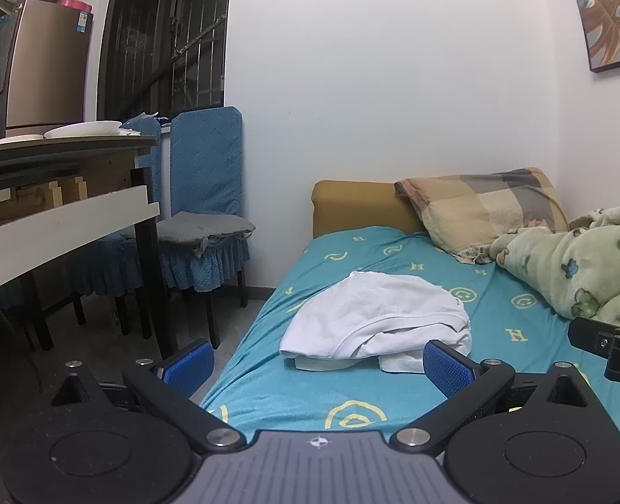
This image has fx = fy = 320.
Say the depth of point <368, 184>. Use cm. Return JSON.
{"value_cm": 128.9}

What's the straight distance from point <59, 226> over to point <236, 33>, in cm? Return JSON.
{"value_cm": 128.1}

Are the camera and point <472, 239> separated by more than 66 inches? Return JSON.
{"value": false}

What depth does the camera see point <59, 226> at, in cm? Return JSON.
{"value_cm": 46.2}

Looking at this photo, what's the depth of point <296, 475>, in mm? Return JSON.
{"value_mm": 48}

